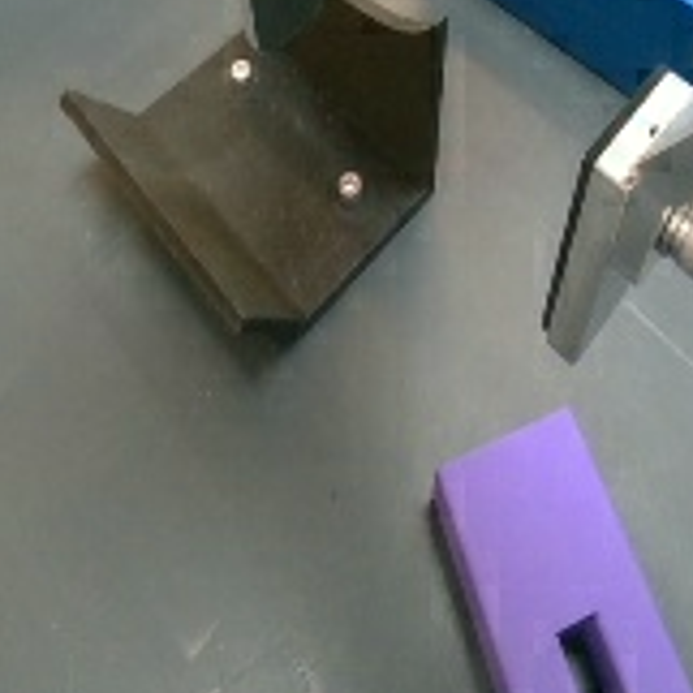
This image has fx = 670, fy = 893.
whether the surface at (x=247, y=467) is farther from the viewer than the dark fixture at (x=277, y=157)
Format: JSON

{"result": false}

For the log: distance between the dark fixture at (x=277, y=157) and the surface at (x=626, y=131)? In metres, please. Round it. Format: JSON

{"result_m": 0.21}

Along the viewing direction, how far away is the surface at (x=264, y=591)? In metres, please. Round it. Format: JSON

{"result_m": 0.24}

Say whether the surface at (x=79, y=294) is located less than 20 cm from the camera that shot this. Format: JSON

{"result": false}

